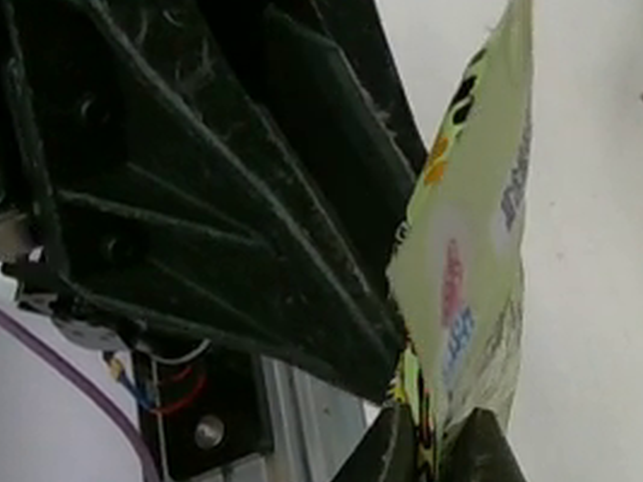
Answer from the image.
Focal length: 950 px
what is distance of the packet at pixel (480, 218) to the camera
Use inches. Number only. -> 5.2
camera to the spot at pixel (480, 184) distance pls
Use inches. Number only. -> 5.2
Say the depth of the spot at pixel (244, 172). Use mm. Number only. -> 175
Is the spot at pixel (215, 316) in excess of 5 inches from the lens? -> yes
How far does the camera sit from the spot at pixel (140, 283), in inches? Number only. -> 8.1
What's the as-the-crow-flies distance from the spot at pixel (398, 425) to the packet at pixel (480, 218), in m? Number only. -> 0.031
